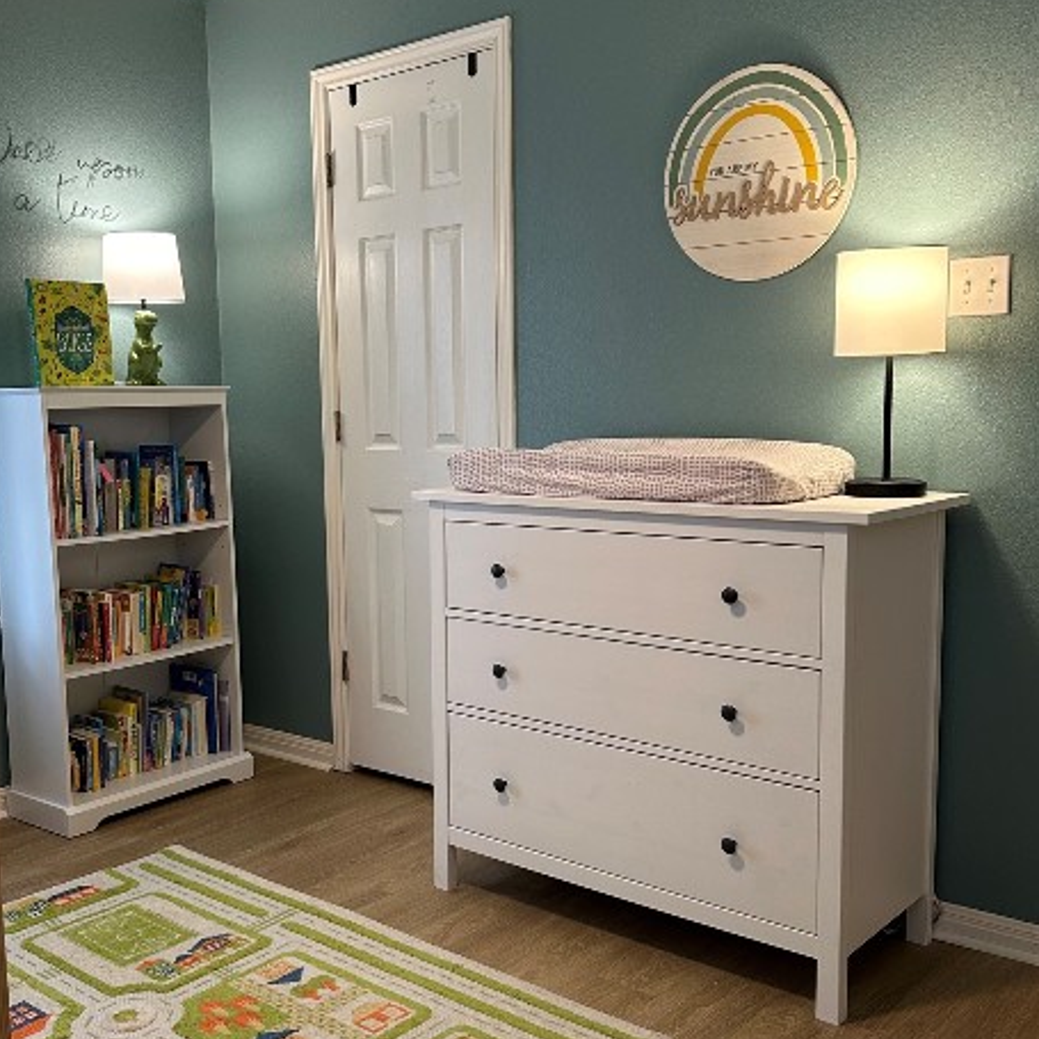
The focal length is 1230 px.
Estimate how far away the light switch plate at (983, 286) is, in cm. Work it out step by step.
Edge pixels: (979, 255), (979, 318)
Actual size ≈ 13.0 cm
Size in pixels = 318 - 255 = 63 px
Distance = focal length · actual size / size in pixels = 1230 · 13.0 / 63 = 253.8 cm
